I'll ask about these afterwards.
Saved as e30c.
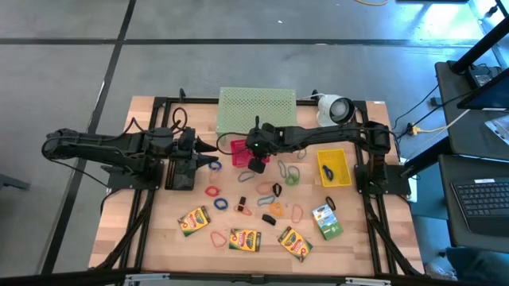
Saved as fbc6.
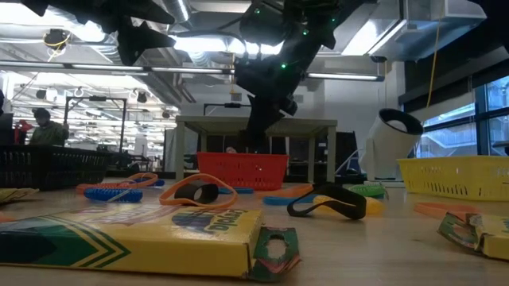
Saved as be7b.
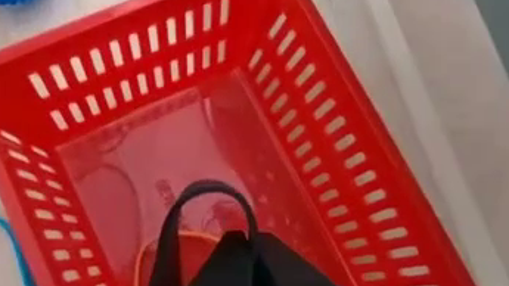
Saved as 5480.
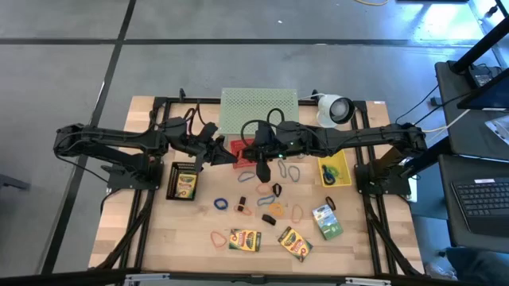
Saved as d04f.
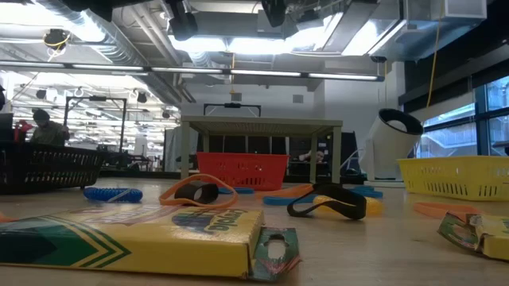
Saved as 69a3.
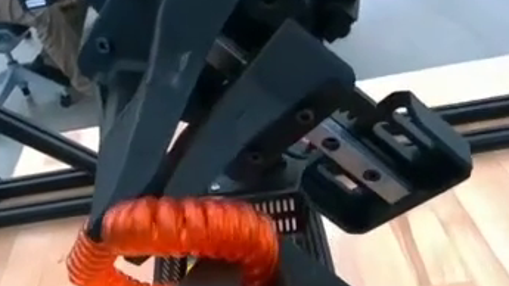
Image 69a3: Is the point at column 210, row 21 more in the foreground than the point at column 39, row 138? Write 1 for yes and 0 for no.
1
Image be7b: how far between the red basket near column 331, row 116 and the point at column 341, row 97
Around 11 mm.
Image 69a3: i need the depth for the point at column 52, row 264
502 mm, roughly.
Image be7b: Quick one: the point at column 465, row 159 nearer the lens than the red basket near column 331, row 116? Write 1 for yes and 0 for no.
0
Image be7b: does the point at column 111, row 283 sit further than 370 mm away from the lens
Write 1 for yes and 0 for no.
0
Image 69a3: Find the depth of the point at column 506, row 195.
Somewhere near 509 mm.
